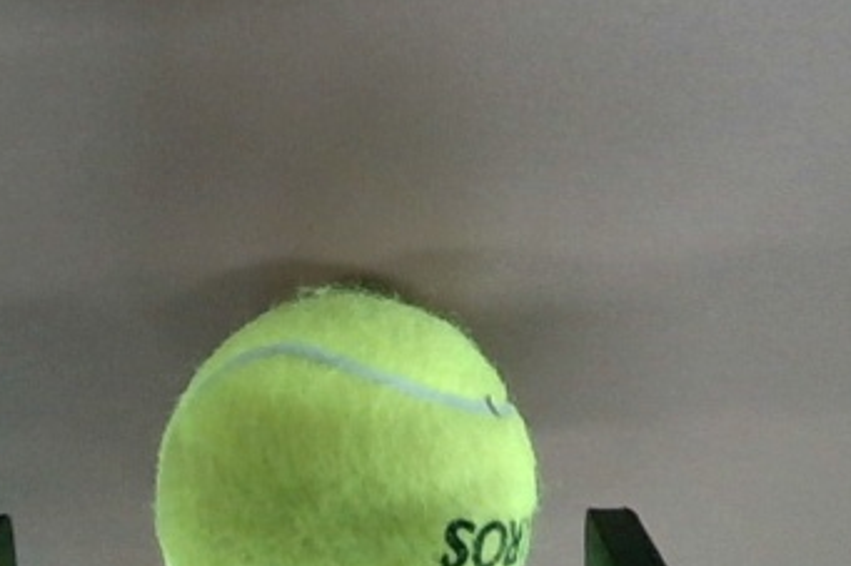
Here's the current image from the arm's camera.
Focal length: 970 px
what's the side-to-side gap from the fingers to the ball at (345,487)
Measure in inches. Reply in plain English.
In the left-right direction, the ball at (345,487) is displaced from the claw by 0.3 inches to the right.

Per the end effector's camera, does it need to go up or down to point at the ball at (345,487)? Reply in plain English.
Judging by the wrist camera, the tool tip reaches alignment with the ball at (345,487) by moving up.

